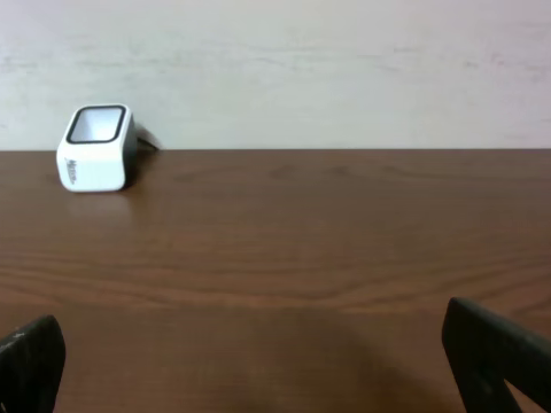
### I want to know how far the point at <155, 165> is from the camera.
559 mm

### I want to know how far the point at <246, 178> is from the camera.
524 mm

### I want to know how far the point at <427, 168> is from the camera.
555 mm

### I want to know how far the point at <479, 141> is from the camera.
610 mm

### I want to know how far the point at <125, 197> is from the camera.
477 mm

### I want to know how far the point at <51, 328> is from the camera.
80 mm

